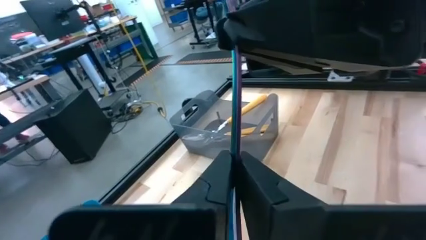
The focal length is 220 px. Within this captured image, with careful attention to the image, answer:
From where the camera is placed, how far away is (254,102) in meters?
0.442

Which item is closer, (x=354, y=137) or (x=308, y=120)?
(x=354, y=137)

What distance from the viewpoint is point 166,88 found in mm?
3250

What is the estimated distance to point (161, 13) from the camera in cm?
578.8

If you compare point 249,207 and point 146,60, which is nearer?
point 249,207

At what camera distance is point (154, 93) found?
3255 mm

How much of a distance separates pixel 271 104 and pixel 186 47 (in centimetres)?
488.6

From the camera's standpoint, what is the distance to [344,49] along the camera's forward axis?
0.307ft

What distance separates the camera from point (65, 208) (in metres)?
1.699

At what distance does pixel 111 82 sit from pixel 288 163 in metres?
3.623

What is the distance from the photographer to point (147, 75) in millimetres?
4085

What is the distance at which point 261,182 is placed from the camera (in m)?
0.071

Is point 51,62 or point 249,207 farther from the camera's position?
point 51,62

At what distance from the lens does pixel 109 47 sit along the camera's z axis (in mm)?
3494

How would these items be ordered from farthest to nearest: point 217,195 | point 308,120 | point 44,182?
point 44,182, point 308,120, point 217,195

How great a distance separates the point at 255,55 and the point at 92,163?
95.12 inches

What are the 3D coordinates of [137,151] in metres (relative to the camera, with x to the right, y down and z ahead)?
(-0.751, 0.288, 2.087)

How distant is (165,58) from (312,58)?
4.932 m

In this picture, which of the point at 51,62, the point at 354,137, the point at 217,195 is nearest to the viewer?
the point at 217,195

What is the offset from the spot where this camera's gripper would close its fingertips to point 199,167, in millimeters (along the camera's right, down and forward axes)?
(-41, 70, 314)

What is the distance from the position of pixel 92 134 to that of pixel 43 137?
2.262 ft

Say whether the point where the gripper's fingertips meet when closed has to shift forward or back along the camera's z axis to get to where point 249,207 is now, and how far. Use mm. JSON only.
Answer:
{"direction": "back", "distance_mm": 31}

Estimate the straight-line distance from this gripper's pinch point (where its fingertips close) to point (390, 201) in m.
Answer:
0.278

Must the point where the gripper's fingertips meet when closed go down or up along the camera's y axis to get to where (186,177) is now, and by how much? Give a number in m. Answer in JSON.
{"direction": "down", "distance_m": 0.086}

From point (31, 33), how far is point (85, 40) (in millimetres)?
2025

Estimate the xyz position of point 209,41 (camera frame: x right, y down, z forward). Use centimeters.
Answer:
(-11.5, -164.8, 442.9)

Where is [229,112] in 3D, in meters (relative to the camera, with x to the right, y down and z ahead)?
(0.034, -0.023, 0.516)
